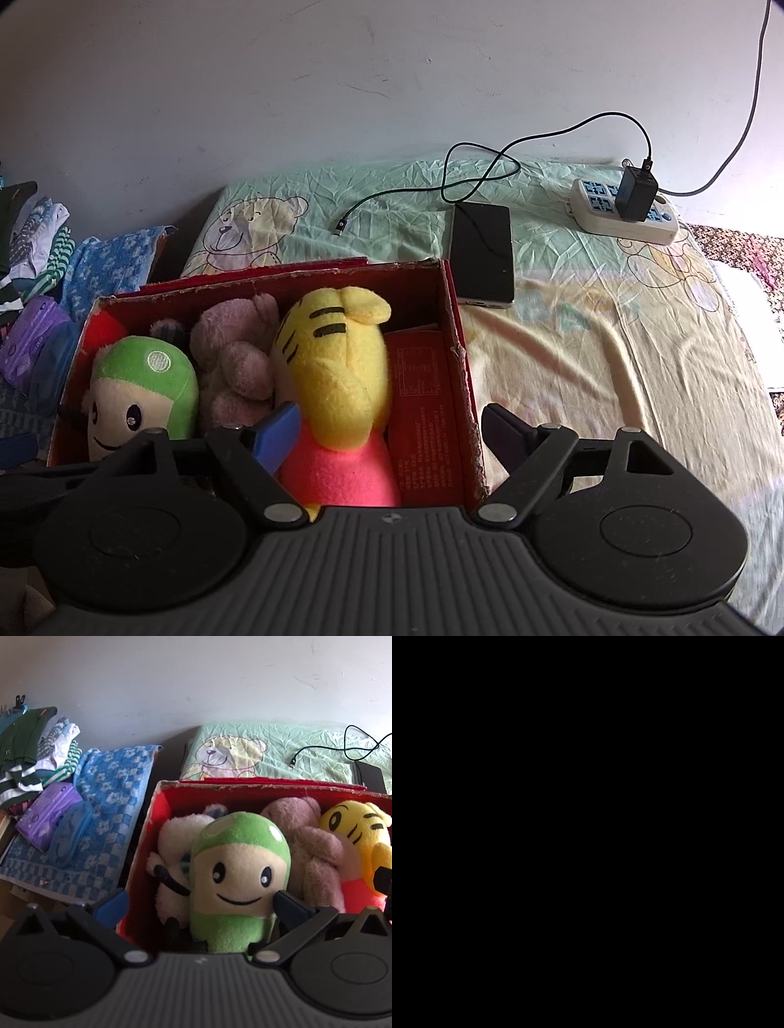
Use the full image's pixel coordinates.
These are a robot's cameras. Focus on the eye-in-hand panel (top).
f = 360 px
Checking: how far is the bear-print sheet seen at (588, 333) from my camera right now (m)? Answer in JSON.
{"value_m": 0.347}
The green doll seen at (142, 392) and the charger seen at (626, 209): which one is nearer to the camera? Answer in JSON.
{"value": "green doll"}
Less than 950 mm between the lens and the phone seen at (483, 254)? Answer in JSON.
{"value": true}
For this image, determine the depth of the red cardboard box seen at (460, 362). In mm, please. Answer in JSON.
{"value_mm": 192}
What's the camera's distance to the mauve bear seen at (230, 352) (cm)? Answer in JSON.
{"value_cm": 19.8}
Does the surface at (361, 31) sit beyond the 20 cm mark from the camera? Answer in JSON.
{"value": true}
